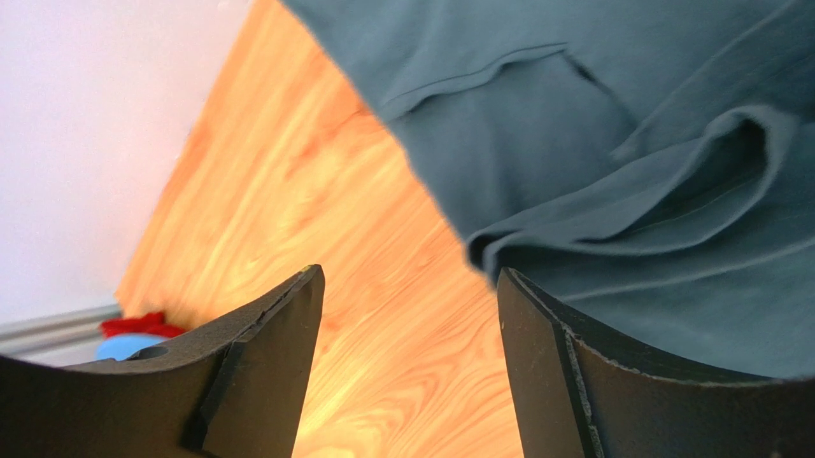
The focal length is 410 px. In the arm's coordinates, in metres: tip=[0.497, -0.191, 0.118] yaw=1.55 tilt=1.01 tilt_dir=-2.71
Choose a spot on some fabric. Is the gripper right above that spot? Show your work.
Fabric: at (601, 123)
Where the gripper would land: (513, 266)
Offset right in the image ≈ 0.045 m
Offset up in the image ≈ 0.073 m
Image right, in the arm's axes = (cos(yaw), sin(yaw)) = (cos(1.55), sin(1.55)) = (0.021, 1.000)
Image up, in the arm's axes = (-sin(yaw), cos(yaw)) = (-1.000, 0.021)
Move = offset right × image right + offset up × image up = 0.045 × (0.021, 1.000) + 0.073 × (-1.000, 0.021) = (-0.072, 0.047) m
Target = tip + move = (0.497, -0.191) + (-0.072, 0.047) = (0.425, -0.144) m
Length of the move = √((-0.072)² + 0.047²) = 0.086 m
Lined up (within 0.02 m)? 0.086 ≥ 0.02, so no
